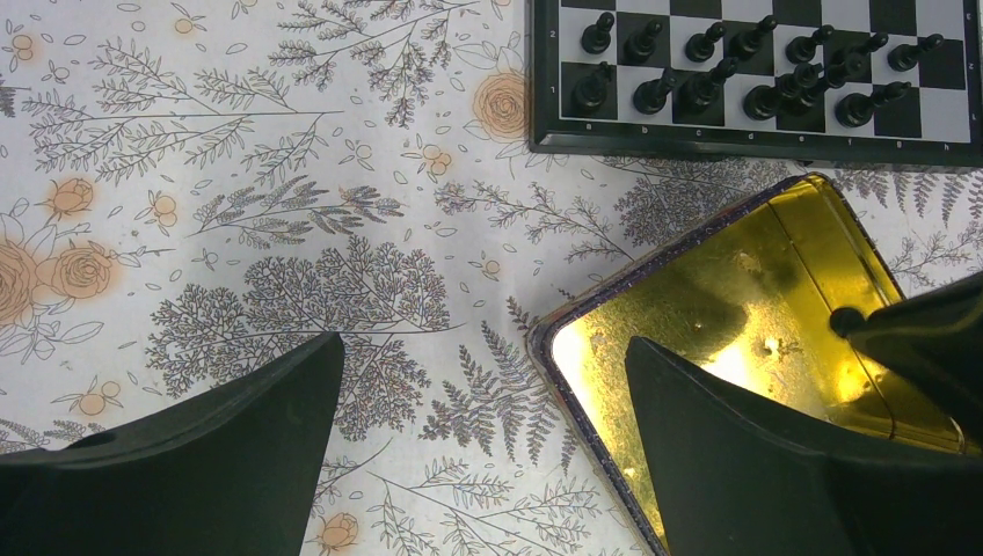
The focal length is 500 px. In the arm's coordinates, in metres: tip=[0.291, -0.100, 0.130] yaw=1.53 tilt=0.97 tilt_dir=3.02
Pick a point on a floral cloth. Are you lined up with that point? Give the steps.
Floral cloth: at (277, 184)
Going straight down, the gripper lands at: (461, 338)
Error right in the image ≈ -0.099 m
Error up in the image ≈ 0.081 m
Image right, in the arm's axes = (cos(yaw), sin(yaw)) = (cos(1.53), sin(1.53)) = (0.041, 0.999)
Image up, in the arm's axes = (-sin(yaw), cos(yaw)) = (-0.999, 0.041)
Move = error right · image right + error up · image up = -0.099 · (0.041, 0.999) + 0.081 · (-0.999, 0.041) = (-0.085, -0.096) m
Goal = tip + move = (0.291, -0.100) + (-0.085, -0.096) = (0.206, -0.196) m
Distance to move = √((-0.085)² + (-0.096)²) = 0.128 m
Lined up (within 0.02 m)? 0.128 ≥ 0.02, so no
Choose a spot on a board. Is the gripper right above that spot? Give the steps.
Board: at (923, 130)
Going straight down, the gripper lands at: (461, 338)
Error right in the image ≈ 0.274 m
Error up in the image ≈ 0.125 m
Image right, in the arm's axes = (cos(yaw), sin(yaw)) = (cos(1.53), sin(1.53)) = (0.041, 0.999)
Image up, in the arm's axes = (-sin(yaw), cos(yaw)) = (-0.999, 0.041)
Move = error right · image right + error up · image up = 0.274 · (0.041, 0.999) + 0.125 · (-0.999, 0.041) = (-0.114, 0.279) m
Goal = tip + move = (0.291, -0.100) + (-0.114, 0.279) = (0.177, 0.179) m
Distance to move = √((-0.114)² + 0.279²) = 0.301 m
Lined up (within 0.02 m)? 0.301 ≥ 0.02, so no
